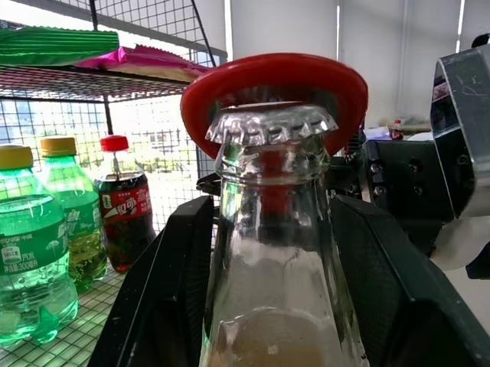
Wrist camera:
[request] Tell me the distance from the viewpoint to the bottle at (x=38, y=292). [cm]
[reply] The camera sees the bottle at (x=38, y=292) at a depth of 23.6 cm.
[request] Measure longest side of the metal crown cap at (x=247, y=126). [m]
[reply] End to end, the metal crown cap at (x=247, y=126) spans about 0.033 m.
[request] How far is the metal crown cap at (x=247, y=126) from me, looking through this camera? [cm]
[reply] The estimated depth of the metal crown cap at (x=247, y=126) from the camera is 7.3 cm.
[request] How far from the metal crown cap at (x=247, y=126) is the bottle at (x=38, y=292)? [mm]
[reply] From the bottle at (x=38, y=292) to the metal crown cap at (x=247, y=126) it is 251 mm.
